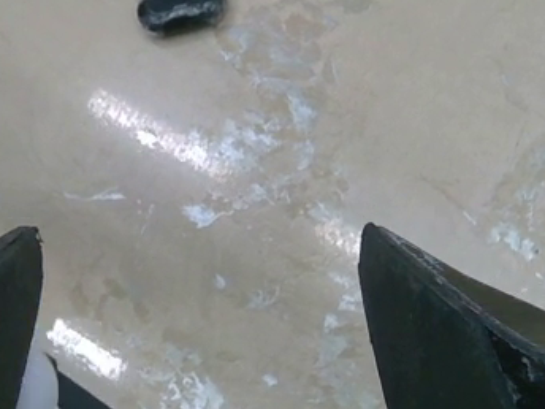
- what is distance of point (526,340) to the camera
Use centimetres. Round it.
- ~8 centimetres
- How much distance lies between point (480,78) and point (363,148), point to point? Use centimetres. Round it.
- ~9 centimetres
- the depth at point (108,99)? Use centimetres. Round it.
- ~45 centimetres
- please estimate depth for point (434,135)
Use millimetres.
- ~432 millimetres
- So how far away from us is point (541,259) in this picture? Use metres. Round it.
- ~0.41 metres
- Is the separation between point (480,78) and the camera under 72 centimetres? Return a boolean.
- true
